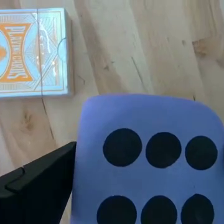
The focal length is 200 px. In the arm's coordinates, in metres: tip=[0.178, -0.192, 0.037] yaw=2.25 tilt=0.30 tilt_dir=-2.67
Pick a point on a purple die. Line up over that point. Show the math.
Purple die: pixel (150, 165)
Spot straight below the gripper: (152, 149)
Error right in the picture ≈ -0.002 m
Error up in the picture ≈ -0.006 m
Picture right, in the arm's axes = (cos(yaw), sin(yaw)) = (cos(2.25), sin(2.25)) = (-0.628, 0.778)
Picture up, in the arm's axes = (-sin(yaw), cos(yaw)) = (-0.778, -0.628)
Move = error right · picture right + error up · picture up = -0.002 · (-0.628, 0.778) + (-0.006) · (-0.778, -0.628) = (0.006, 0.002) m
Target = tip + move = (0.178, -0.192) + (0.006, 0.002) = (0.184, -0.190) m
Length of the move = √(0.006² + 0.002²) = 0.006 m
Already lined up (within 0.02 m)? 0.006 < 0.02, so yes
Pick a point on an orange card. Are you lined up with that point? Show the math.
Orange card: pixel (5, 53)
Spot straight below the gripper: (152, 149)
Error right in the picture ≈ -0.097 m
Error up in the picture ≈ 0.061 m
Picture right, in the arm's axes = (cos(yaw), sin(yaw)) = (cos(2.25), sin(2.25)) = (-0.628, 0.778)
Picture up, in the arm's axes = (-sin(yaw), cos(yaw)) = (-0.778, -0.628)
Move = error right · picture right + error up · picture up = -0.097 · (-0.628, 0.778) + 0.061 · (-0.778, -0.628) = (0.013, -0.114) m
Target = tip + move = (0.178, -0.192) + (0.013, -0.114) = (0.191, -0.306) m
Length of the move = √(0.013² + (-0.114)²) = 0.115 m
Lined up (within 0.02 m)? 0.115 ≥ 0.02, so no
